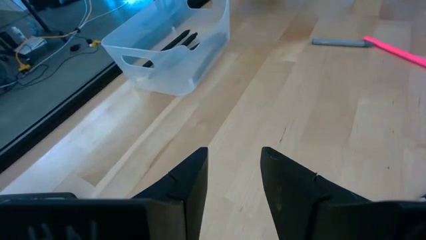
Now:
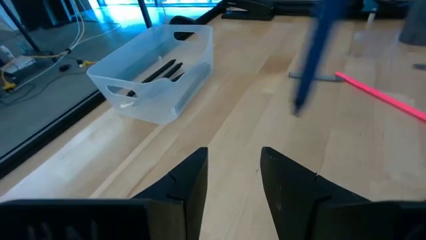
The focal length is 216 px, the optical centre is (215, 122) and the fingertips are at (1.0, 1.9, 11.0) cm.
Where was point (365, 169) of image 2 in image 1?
[396, 138]
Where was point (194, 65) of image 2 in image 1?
[210, 35]
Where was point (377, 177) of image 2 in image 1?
[410, 146]
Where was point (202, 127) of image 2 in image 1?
[221, 98]
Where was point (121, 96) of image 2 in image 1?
[137, 67]
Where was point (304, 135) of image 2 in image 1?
[330, 104]
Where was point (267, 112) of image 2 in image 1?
[289, 81]
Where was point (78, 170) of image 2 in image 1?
[99, 141]
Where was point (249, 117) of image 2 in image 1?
[270, 87]
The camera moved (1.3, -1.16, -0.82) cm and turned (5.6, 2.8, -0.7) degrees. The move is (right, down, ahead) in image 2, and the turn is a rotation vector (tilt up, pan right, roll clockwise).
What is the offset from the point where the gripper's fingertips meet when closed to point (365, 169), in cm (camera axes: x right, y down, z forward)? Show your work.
In image 1: (396, 138)
Lens distortion: small, but the parallax is too slight for a reliable depth
Depth: about 23.7 cm
Right of the camera = (x - centre x) * depth / focal length = (365 - 215) * 23.7 / 216 = 16.5 cm
Down from the camera = (y - centre y) * depth / focal length = (169 - 122) * 23.7 / 216 = 5.2 cm
Offset = (right, down, depth) - fingertips = (16.5, 5.2, 23.7) - (1.0, 1.9, 11.0) = (15.5, 3.3, 12.7) cm
Between the fingers? no
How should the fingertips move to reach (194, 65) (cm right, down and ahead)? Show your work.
In image 1: (210, 35)
Lens distortion: small
Corrected for the turn = (210, 35) rotated by (-5.6, -2.8, 0.7) degrees = (201, 58)
Shift in x = 201 - 194 = 7 px, too small to triangulate
Depth: about 35.1 cm
Right of the camera = (x - centre x) * depth / focal length = (194 - 215) * 35.1 / 216 = -3.4 cm
Down from the camera = (y - centre y) * depth / focal length = (65 - 122) * 35.1 / 216 = -9.3 cm
Offset = (right, down, depth) - fingertips = (-3.4, -9.3, 35.1) - (1.0, 1.9, 11.0) = (-4.4, -11.2, 24.1) cm
Between the fingers? no
